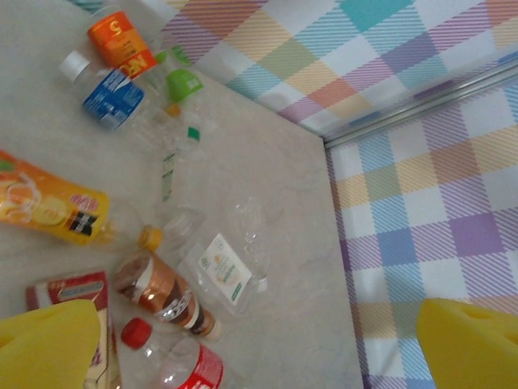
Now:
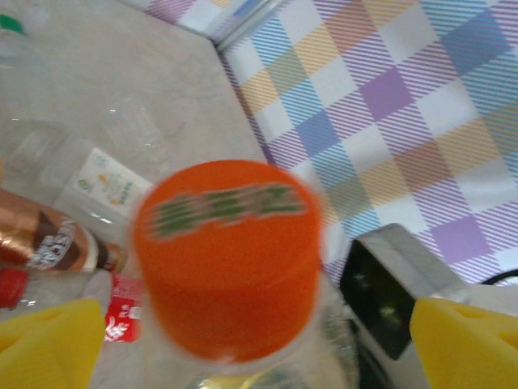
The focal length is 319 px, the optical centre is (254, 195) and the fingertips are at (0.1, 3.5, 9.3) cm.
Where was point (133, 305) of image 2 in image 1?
[204, 382]
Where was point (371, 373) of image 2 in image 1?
out of view
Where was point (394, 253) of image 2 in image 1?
out of view
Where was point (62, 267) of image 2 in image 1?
[173, 322]
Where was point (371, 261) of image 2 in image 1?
out of view
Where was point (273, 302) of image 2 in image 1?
out of view
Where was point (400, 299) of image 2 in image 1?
out of view
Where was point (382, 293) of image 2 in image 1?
out of view
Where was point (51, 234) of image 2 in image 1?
[177, 298]
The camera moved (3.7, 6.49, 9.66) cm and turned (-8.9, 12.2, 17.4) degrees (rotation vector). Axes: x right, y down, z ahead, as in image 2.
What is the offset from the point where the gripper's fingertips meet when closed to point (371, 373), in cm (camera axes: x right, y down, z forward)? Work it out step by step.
In image 1: out of view, so can't triangulate
Estimated depth ≈ 15.2 cm
Right of the camera ≈ 5.7 cm
Down from the camera ≈ 8.6 cm
Offset = (right, down, depth) − fingertips = (5.7, 8.6, 15.2) − (0.1, 3.5, 9.3) = (5.6, 5.1, 5.9) cm
Is that point where the fingertips would close? no
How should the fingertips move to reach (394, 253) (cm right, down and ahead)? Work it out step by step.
In image 1: out of view, so can't triangulate
Estimated depth ≈ 12.7 cm
Right of the camera = (x − centre x) × depth ÷ focal length = (394 − 254) × 12.7 ÷ 319 = 5.6 cm
Down from the camera = (y − centre y) × depth ÷ focal length = (253 − 195) × 12.7 ÷ 319 = 2.3 cm
Offset = (right, down, depth) − fingertips = (5.6, 2.3, 12.7) − (0.1, 3.5, 9.3) = (5.5, -1.2, 3.4) cm
Is that point where the fingertips would close? no
